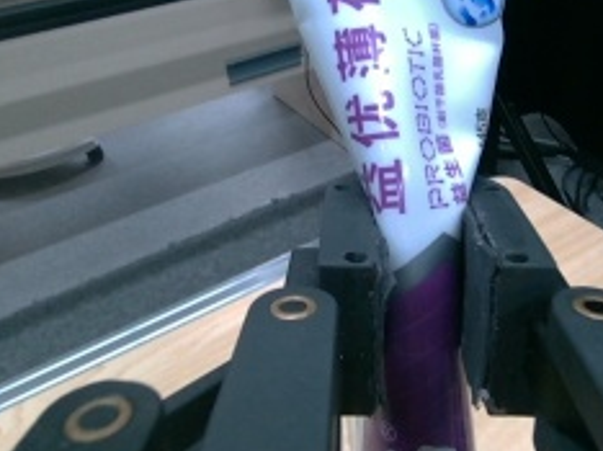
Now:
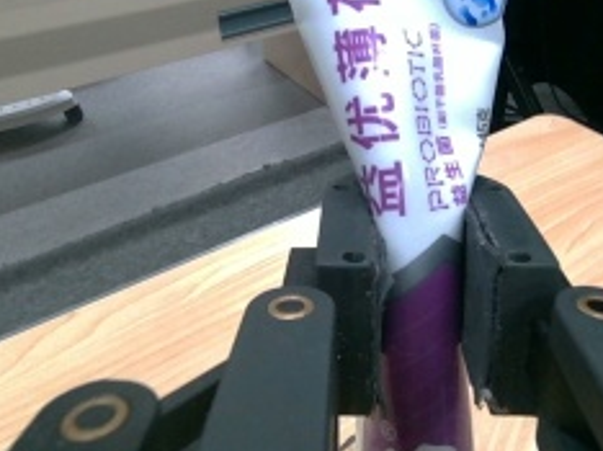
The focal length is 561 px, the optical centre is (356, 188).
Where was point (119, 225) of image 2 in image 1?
[139, 261]
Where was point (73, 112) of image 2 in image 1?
[94, 152]
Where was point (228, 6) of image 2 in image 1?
[236, 55]
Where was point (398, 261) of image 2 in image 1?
moved
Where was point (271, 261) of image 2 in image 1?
hidden
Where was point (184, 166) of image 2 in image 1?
[198, 202]
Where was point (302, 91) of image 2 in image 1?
[308, 125]
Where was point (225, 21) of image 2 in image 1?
[233, 69]
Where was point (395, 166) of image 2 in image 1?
moved
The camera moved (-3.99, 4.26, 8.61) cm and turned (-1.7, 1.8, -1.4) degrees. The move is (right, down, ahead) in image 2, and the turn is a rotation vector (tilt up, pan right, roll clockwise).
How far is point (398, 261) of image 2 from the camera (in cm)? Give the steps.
Match in image 1: it moved, so can't triangulate
Depth by eye ≈ 9.1 cm
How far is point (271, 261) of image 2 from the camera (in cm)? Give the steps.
Match in image 1: hidden, so can't triangulate
Depth by eye ≈ 36.7 cm
